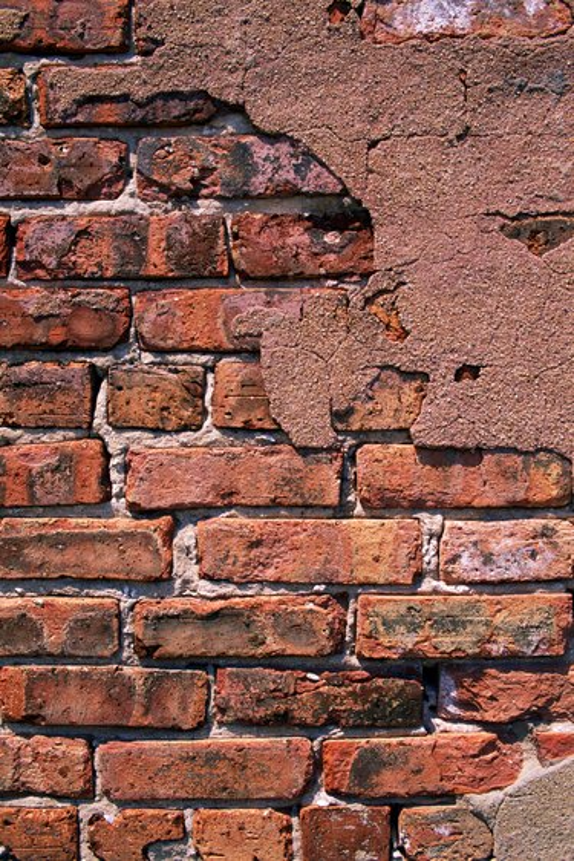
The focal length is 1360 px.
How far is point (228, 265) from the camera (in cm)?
125.8
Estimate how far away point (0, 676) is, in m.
1.278
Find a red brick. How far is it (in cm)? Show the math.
Position in the image: (309, 550)
Edges: (198, 547), (420, 552)
Apparent span = √((420 - 198)² + (552 - 547)²) = 222 px
Physical span ≈ 20.5 cm
Distance = focal length · physical span / apparent span = 1360 · 20.5 / 222 = 125.6 cm
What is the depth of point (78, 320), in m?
1.267
